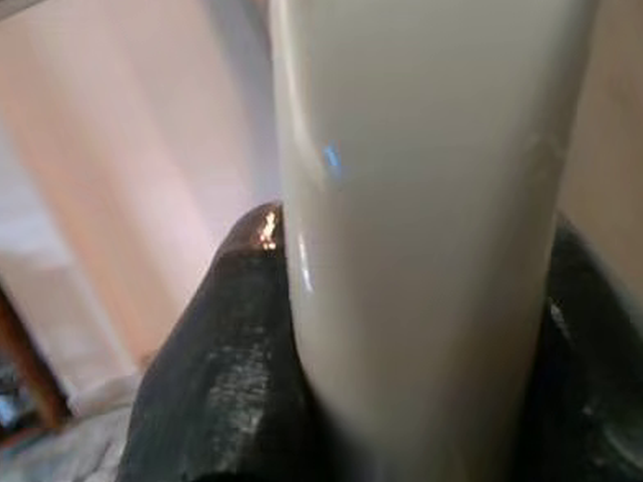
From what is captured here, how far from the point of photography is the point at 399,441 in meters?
0.06

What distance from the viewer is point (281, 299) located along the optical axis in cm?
6.4

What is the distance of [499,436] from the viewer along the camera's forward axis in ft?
0.20

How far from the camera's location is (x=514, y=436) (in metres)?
0.06

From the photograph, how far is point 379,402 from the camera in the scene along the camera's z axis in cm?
5.8

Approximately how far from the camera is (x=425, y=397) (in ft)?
0.19

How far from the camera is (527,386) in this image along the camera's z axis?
6.2 cm

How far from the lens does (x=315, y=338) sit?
0.188 feet

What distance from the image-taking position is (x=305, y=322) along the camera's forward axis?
2.26 inches
